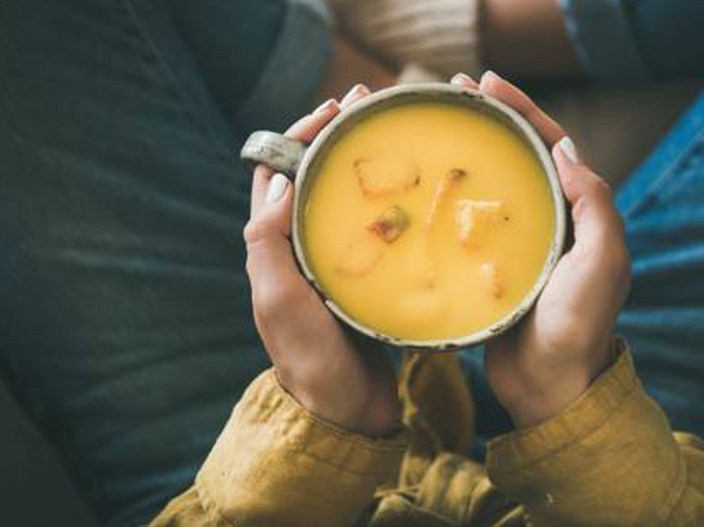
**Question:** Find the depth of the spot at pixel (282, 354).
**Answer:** 58.1cm.

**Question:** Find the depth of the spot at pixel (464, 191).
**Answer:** 56.6cm.

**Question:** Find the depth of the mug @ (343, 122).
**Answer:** 56.0cm.

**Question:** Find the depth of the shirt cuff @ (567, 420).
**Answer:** 58.4cm.

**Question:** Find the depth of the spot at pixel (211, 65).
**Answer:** 76.5cm.

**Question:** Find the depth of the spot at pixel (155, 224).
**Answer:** 70.5cm.

